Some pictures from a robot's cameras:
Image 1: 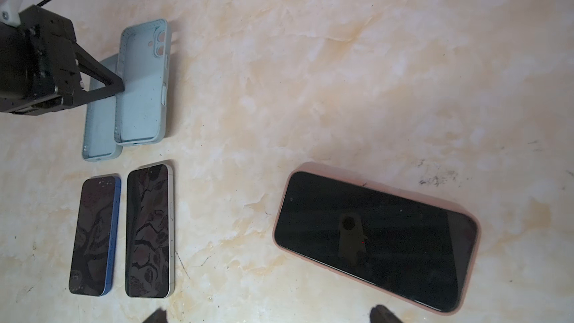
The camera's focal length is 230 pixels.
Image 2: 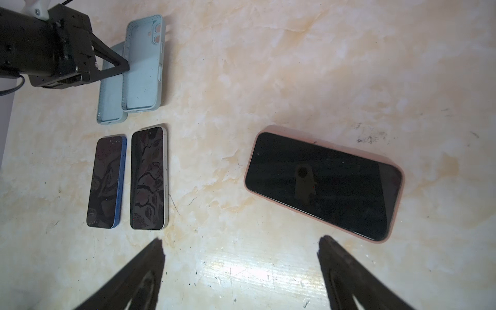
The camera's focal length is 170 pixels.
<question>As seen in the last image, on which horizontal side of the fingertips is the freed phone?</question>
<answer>right</answer>
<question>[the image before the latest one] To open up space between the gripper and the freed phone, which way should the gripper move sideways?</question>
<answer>left</answer>
